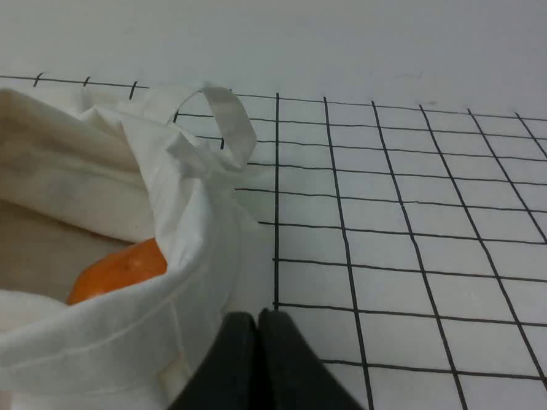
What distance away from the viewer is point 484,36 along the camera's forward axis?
59.4 centimetres

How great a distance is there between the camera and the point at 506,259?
42.8cm

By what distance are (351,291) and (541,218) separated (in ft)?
0.648

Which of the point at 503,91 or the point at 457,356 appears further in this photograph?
the point at 503,91

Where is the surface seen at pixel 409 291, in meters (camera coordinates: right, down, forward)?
(0.092, 0.059, 0.388)

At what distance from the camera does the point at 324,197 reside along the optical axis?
47.5cm

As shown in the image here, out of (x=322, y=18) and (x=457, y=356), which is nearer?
(x=457, y=356)

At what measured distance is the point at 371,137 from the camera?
56.8cm

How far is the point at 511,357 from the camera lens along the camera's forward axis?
1.153ft

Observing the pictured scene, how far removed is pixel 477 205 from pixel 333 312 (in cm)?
19.1

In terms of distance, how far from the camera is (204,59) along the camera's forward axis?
59.2 cm

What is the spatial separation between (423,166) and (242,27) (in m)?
0.228

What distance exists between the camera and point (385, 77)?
0.620 meters

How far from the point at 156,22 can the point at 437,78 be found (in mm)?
308

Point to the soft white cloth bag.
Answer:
[80,346]

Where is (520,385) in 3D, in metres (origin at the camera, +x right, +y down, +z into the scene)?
(0.141, 0.104, 0.333)

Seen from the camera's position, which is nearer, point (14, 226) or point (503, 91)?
point (14, 226)

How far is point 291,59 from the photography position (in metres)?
0.598
